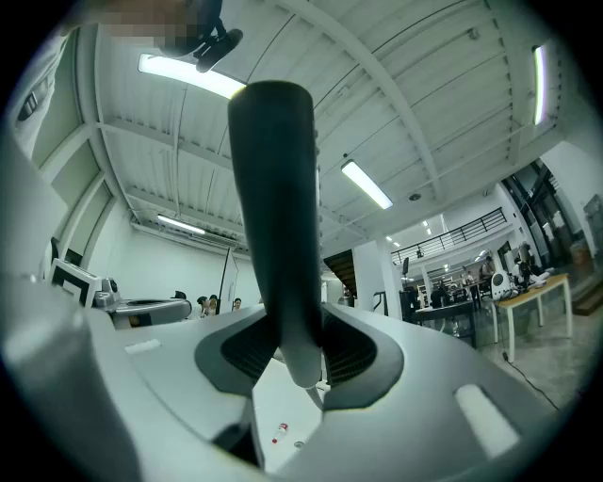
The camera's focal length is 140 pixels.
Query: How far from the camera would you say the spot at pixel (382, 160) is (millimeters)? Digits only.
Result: 1680
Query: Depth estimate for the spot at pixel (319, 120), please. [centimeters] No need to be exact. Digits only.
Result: 128
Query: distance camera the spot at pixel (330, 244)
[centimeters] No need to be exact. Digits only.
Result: 419
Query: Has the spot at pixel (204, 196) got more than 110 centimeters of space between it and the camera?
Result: Yes
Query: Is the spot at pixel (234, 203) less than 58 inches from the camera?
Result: No
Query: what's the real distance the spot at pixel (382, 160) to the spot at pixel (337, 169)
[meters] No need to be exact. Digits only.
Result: 0.64
